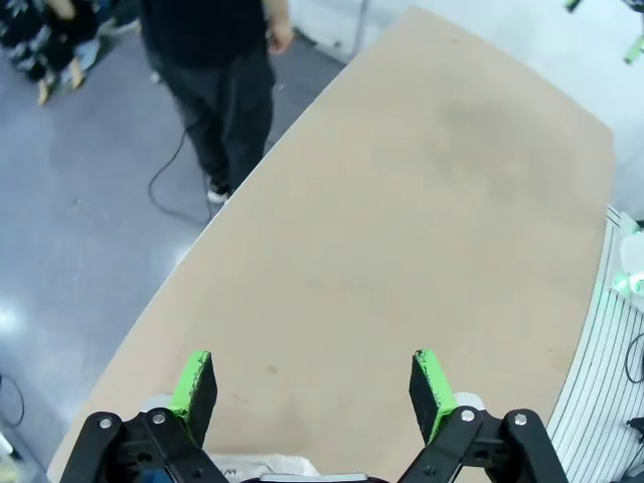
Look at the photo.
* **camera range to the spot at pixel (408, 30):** 68.7 centimetres
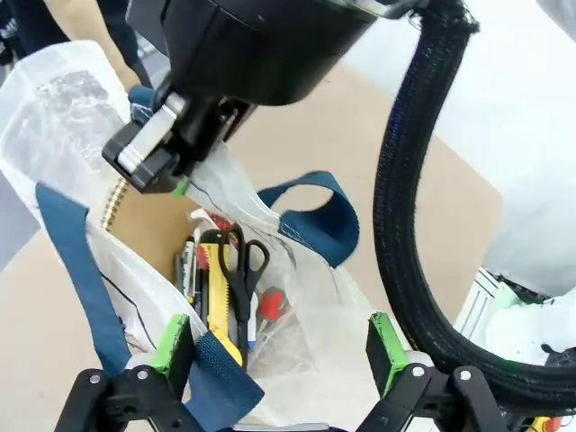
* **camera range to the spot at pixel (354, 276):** 46.7 centimetres
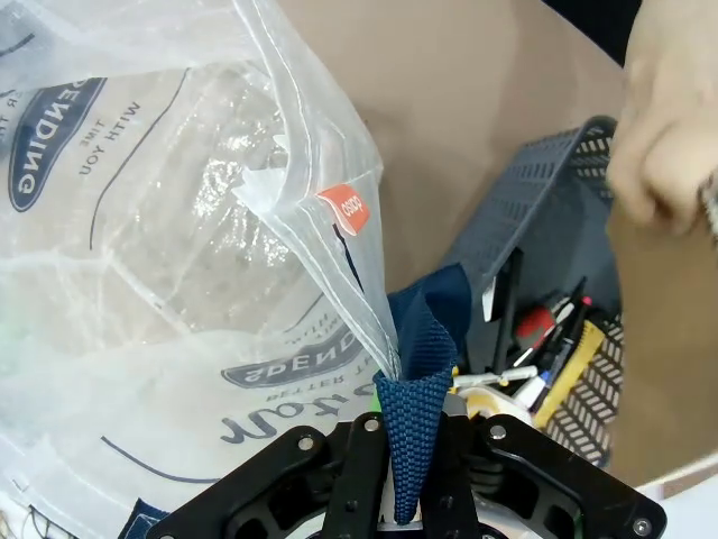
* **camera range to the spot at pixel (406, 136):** 34.8 centimetres
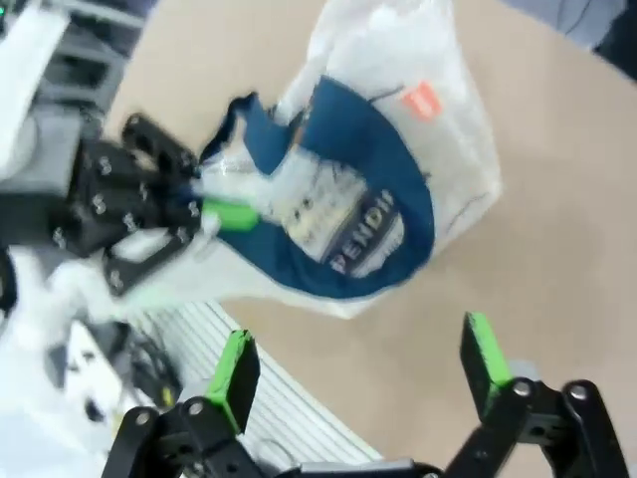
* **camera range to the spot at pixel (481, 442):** 7.1 centimetres
